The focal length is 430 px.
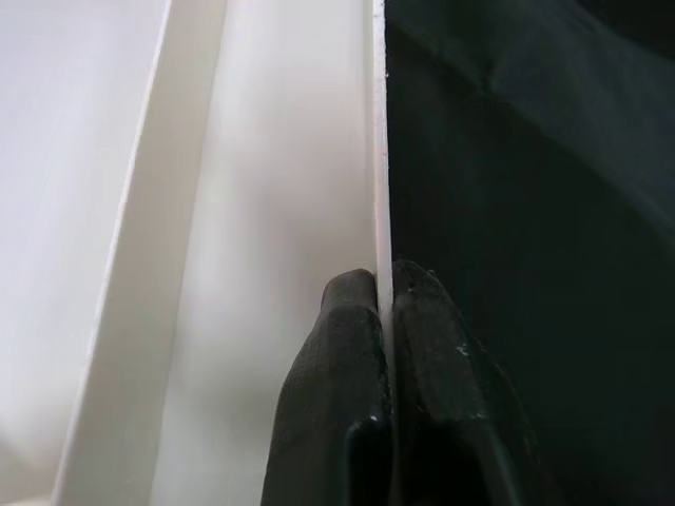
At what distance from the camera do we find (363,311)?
70 millimetres

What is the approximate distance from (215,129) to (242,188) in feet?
0.12

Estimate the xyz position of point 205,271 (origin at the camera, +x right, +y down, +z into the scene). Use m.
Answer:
(-0.049, 0.007, 0.152)

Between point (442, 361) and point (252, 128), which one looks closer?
point (442, 361)

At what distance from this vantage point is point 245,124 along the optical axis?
0.18 meters

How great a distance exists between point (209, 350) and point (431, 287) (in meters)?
0.09

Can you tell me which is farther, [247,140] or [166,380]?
[247,140]

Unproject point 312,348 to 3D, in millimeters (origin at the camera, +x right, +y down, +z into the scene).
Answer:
(-5, 15, 66)

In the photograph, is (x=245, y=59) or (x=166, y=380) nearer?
(x=166, y=380)

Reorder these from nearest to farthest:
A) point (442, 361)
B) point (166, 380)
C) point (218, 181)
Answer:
point (442, 361)
point (166, 380)
point (218, 181)

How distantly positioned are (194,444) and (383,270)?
0.09 metres

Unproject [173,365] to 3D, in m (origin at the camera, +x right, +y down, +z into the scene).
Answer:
(-0.054, 0.037, 0.136)

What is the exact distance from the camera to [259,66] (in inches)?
7.71

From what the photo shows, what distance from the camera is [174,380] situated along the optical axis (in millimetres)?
134

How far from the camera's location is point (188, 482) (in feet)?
0.39

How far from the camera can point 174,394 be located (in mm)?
131

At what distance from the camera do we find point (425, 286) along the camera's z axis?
7.4 centimetres

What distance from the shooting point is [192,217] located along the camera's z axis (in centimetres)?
16.3

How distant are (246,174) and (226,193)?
0.037 feet

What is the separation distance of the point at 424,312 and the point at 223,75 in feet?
0.56

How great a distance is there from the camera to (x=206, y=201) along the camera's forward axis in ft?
0.55

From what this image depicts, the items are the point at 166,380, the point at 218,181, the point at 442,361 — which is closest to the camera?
the point at 442,361
